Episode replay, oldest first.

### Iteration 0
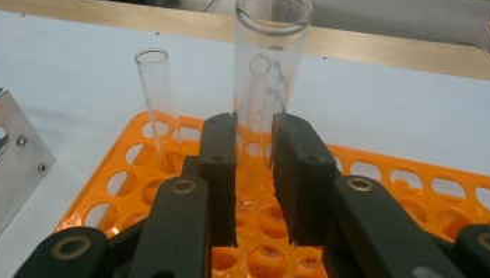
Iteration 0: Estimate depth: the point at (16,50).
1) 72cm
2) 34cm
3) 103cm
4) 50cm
2) 34cm

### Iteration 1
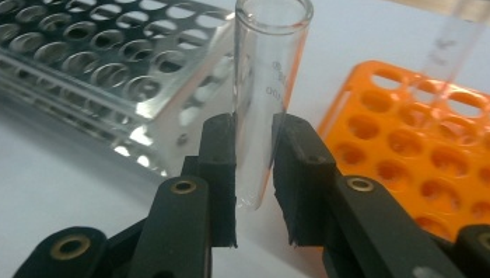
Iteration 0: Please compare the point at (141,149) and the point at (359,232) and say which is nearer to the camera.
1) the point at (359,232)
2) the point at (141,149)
1) the point at (359,232)
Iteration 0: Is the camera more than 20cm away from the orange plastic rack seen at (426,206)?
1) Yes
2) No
2) No
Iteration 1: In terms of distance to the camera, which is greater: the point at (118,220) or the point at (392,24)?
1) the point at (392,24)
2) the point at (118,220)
1) the point at (392,24)
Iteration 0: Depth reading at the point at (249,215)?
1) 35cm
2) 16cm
2) 16cm
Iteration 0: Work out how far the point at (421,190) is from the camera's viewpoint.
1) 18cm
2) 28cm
1) 18cm
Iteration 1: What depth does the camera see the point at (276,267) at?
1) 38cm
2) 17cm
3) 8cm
2) 17cm
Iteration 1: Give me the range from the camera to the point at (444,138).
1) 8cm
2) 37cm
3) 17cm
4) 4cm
3) 17cm
